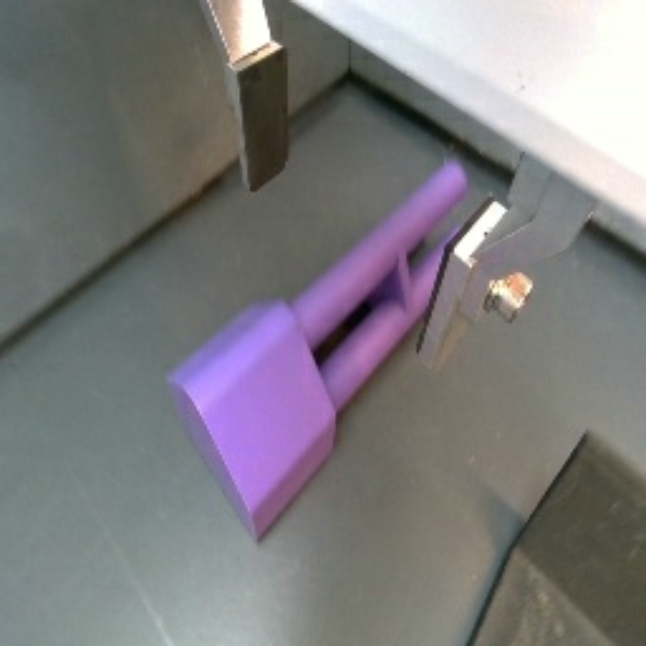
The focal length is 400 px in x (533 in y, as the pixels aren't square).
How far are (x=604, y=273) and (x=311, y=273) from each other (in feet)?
0.53

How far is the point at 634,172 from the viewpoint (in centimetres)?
5.6

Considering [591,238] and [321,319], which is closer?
[321,319]

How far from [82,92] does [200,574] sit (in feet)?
0.59

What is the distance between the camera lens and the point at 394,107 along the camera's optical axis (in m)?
0.28

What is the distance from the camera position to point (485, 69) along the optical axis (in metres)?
0.07

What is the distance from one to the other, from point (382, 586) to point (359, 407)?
5.5cm

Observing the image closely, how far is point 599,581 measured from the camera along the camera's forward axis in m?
0.13

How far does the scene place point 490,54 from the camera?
66 millimetres

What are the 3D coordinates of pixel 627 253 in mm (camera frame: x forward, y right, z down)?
(216, 172, -30)

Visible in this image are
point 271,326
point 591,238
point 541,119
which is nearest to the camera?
point 541,119

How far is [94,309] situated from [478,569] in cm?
19.6

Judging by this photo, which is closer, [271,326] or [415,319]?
[271,326]

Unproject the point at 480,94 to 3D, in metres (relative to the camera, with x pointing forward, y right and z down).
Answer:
(0.068, 0.029, -0.030)

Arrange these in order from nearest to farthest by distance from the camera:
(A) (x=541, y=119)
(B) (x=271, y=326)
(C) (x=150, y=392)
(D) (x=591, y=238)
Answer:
(A) (x=541, y=119) → (B) (x=271, y=326) → (C) (x=150, y=392) → (D) (x=591, y=238)

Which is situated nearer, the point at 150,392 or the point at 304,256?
the point at 150,392

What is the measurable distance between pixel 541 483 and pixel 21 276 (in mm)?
243

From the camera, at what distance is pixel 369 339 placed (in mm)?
171

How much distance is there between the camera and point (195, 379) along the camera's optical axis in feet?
0.41

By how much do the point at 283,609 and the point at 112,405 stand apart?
3.95 inches

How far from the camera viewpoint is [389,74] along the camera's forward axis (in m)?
0.27

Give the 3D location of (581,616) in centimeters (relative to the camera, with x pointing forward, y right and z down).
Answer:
(13.5, 9.2, 7.5)

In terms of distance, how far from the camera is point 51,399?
0.18m
